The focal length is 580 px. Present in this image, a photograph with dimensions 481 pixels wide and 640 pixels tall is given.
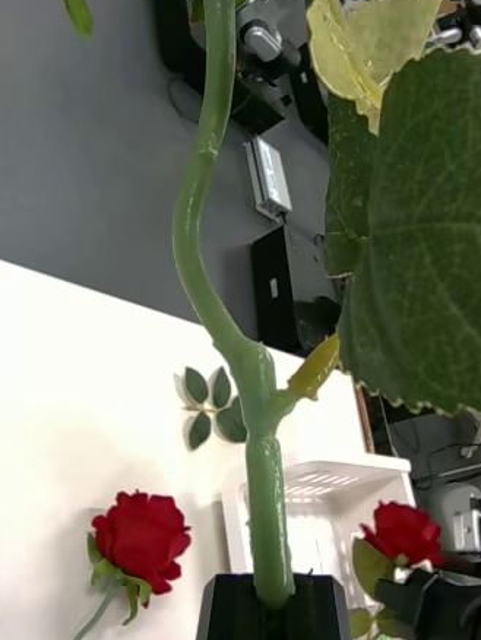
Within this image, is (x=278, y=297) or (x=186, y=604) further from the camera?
(x=278, y=297)

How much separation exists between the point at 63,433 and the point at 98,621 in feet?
0.51

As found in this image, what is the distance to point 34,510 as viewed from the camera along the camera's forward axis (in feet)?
1.52

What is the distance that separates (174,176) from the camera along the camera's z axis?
2.21 metres

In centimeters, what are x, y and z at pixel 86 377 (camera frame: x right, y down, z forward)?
(-14.4, 5.4, 55.4)

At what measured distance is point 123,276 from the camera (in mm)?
1776

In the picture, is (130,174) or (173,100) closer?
(130,174)

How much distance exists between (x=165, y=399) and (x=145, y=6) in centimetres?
244.7

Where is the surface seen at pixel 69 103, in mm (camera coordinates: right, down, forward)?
(-555, -709, 1880)

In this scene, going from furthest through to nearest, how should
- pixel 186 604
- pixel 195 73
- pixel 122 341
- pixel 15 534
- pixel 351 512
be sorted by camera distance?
pixel 195 73, pixel 351 512, pixel 122 341, pixel 186 604, pixel 15 534

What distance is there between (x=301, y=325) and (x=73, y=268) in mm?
901

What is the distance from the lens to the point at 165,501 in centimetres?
48.3

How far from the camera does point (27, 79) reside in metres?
1.76

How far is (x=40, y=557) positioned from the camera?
451 mm

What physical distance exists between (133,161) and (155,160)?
132mm

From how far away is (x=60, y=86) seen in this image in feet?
6.17

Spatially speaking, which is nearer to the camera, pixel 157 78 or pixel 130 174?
pixel 130 174

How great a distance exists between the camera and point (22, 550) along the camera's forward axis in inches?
17.45

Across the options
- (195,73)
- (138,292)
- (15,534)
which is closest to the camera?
(15,534)

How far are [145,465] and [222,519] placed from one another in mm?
118

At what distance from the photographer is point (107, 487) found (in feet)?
1.72

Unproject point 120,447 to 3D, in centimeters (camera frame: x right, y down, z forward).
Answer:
(-11.2, 12.1, 55.3)

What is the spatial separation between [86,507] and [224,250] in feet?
6.05
